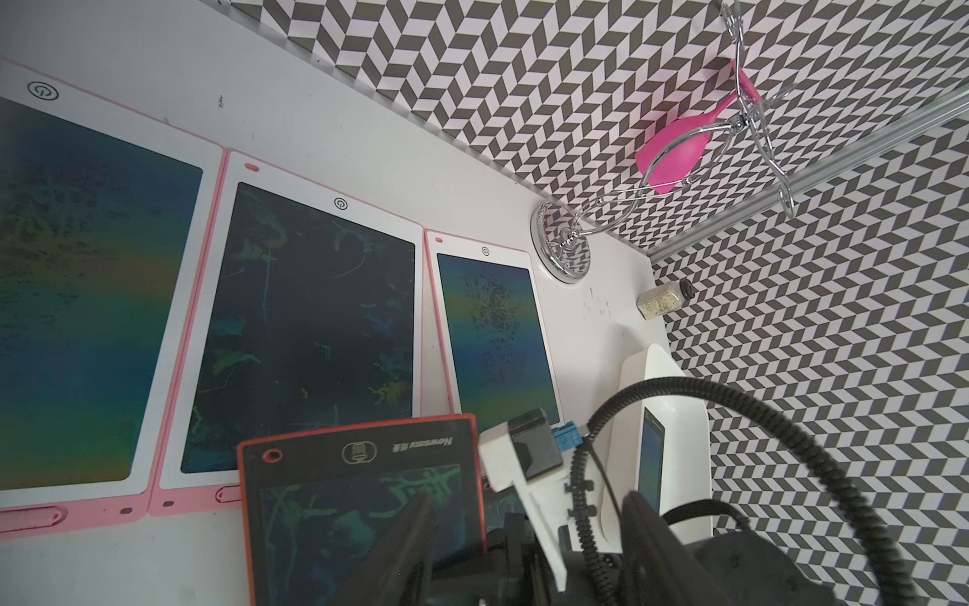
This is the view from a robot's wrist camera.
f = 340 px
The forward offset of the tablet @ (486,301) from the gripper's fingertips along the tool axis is 380 millimetres.
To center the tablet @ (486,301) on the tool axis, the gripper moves 29 millimetres left and 108 millimetres down.
